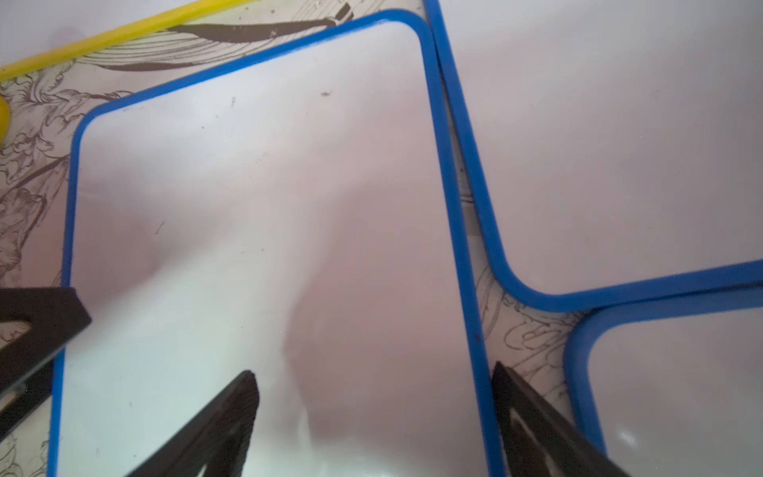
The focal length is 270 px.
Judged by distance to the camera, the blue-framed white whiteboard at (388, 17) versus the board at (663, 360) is farther.
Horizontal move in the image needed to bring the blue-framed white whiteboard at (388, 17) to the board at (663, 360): right.
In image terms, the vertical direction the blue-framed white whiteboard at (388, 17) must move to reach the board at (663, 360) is down.
